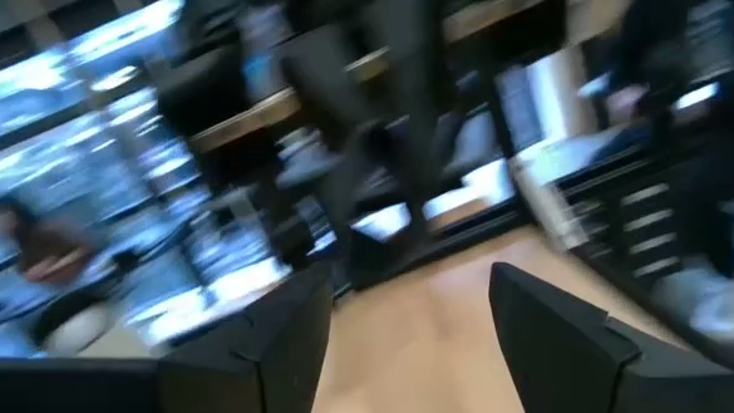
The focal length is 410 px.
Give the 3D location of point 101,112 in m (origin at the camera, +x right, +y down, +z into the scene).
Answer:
(-1.949, -0.690, 2.983)

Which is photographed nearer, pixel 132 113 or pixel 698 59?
pixel 698 59

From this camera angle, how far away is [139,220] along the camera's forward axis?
317.7 cm

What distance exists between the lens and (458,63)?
0.566 ft

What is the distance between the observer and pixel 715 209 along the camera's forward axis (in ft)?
3.521

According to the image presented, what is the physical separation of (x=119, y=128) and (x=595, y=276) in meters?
3.378

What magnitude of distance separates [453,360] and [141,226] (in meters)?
3.328

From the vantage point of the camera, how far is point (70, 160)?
303.4cm

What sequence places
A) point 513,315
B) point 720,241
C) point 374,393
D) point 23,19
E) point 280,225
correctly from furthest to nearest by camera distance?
1. point 23,19
2. point 720,241
3. point 280,225
4. point 374,393
5. point 513,315

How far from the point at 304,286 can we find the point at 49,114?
371.4 cm

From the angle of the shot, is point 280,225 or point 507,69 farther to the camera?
point 280,225

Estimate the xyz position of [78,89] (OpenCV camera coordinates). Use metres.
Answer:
(-2.073, -0.838, 2.924)

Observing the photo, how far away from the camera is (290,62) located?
0.510 feet

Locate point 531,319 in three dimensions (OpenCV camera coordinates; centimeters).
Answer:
(3.4, 2.3, 8.2)

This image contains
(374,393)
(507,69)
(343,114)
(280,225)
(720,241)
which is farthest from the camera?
(720,241)

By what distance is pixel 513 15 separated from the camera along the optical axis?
0.175 metres

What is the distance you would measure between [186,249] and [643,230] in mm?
2186

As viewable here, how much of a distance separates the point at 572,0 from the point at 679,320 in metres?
0.330

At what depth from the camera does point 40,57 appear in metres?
2.840

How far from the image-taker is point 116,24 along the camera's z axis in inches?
112.11

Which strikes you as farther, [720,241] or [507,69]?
[720,241]

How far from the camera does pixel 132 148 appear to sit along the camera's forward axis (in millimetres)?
3066

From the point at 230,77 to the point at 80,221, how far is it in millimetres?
3654
